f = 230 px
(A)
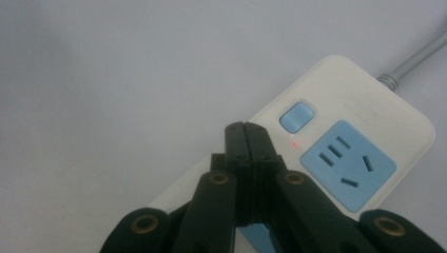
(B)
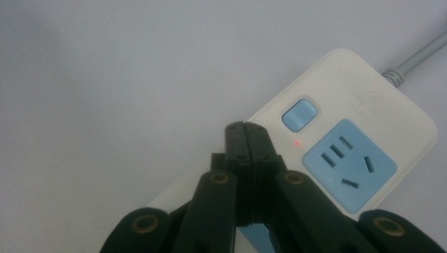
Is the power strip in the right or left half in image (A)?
right
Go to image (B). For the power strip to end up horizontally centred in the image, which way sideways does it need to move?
left
